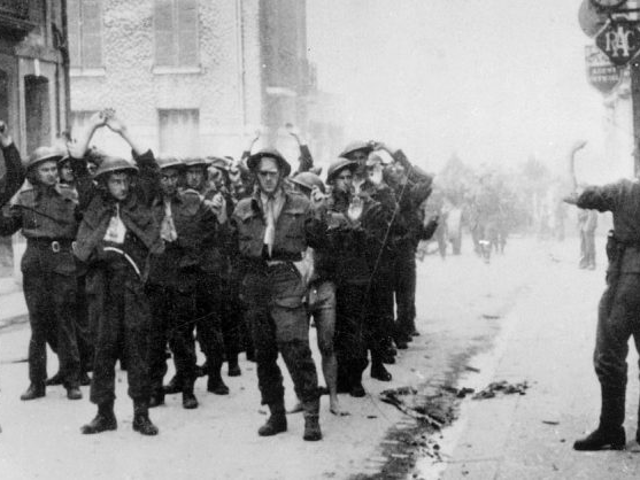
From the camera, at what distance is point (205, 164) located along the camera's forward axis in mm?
9047

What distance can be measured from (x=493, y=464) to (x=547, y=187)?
3422cm

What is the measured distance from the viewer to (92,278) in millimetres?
7127

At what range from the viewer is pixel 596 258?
957 inches

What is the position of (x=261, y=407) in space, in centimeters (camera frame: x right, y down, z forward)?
(-47, 134, 785)

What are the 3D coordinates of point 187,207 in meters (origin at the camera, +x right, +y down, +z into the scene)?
(-1.15, -0.29, 8.59)

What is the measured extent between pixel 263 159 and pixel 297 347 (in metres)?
1.34

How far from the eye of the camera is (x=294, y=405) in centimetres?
779

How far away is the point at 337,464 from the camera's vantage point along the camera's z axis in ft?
20.1

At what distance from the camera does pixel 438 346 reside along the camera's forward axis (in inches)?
435

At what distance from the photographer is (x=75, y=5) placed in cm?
2812

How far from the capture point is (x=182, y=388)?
8.10 metres

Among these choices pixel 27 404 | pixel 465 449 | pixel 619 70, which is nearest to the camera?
pixel 465 449

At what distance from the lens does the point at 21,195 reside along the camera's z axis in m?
8.44

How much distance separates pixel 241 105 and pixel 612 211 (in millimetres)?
21514

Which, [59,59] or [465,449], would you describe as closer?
[465,449]

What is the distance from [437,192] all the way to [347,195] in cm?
2021

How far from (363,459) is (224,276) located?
320 cm

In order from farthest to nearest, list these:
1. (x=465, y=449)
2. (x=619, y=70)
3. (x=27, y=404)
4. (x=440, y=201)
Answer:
(x=440, y=201) → (x=619, y=70) → (x=27, y=404) → (x=465, y=449)

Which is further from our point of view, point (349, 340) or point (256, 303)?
point (349, 340)

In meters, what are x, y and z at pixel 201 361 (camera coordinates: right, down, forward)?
(-1.23, 1.26, 10.19)

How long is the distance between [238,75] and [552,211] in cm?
1335

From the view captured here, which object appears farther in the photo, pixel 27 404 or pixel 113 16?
pixel 113 16
